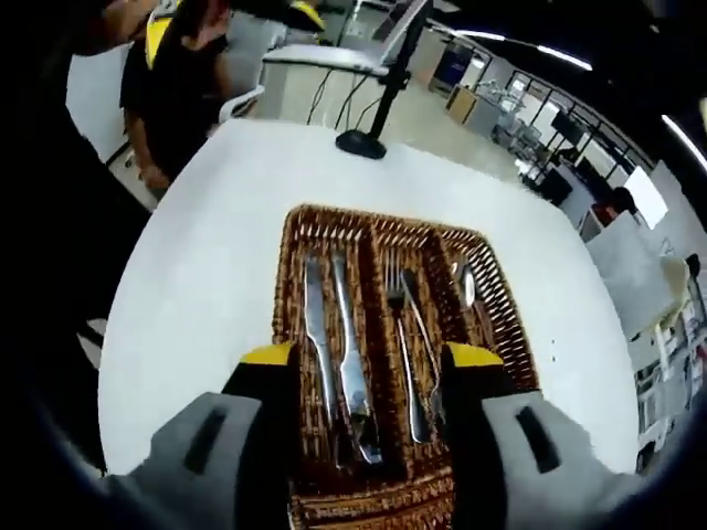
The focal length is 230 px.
Of point (x=431, y=114) and the wicker tray at pixel (x=331, y=226), which has the smaller depth?
=> The wicker tray at pixel (x=331, y=226)
distance camera point (x=417, y=438)
Use m.
=> 0.15 m
What depth would a depth sensor at the camera report for point (x=310, y=319) (m)?
=> 0.21 m
distance from camera to the spoon at pixel (x=467, y=285) (m)?
=> 0.26 m
